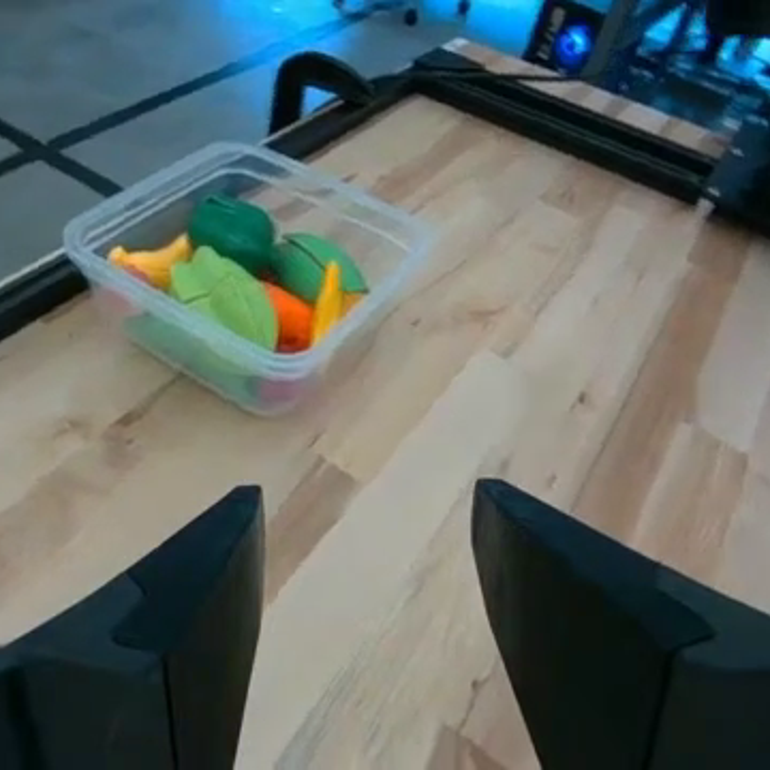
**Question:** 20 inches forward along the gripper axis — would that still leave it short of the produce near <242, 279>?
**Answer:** no

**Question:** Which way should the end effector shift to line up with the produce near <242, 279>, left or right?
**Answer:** left

